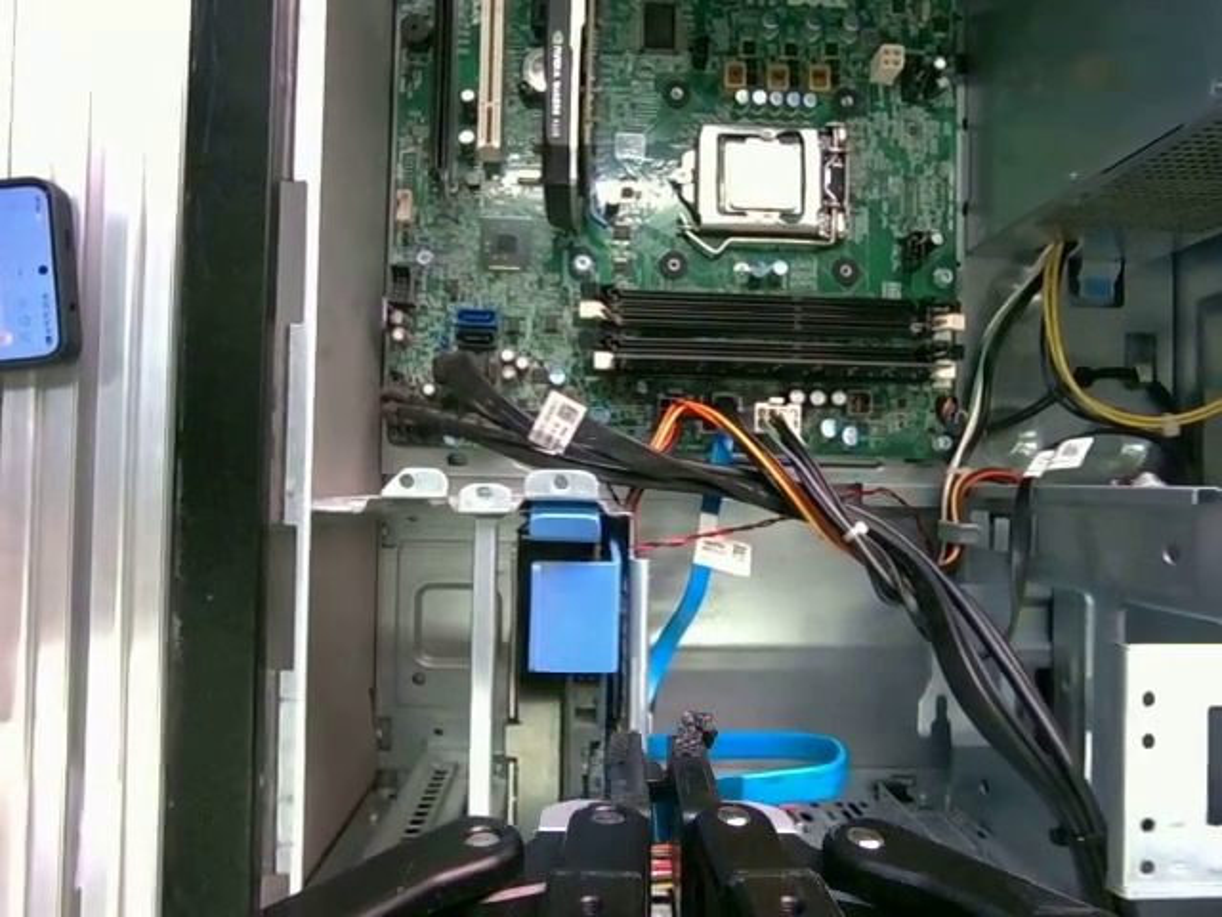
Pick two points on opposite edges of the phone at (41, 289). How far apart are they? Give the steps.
Actual span: about 7.9 cm
Edge pixels: (41, 178), (41, 365)
Span in the image = 365 - 178 = 187 px
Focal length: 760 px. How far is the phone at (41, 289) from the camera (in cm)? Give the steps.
Distance = focal length * actual span / span in the image = 760 * 7.9 / 187 = 32.1 cm
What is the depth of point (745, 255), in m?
0.32
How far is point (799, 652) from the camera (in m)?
0.34
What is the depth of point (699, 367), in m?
0.30
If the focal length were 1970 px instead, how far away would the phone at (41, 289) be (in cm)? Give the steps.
Distance = focal length * actual span / span in the image = 1970 * 7.9 / 187 = 83.2 cm
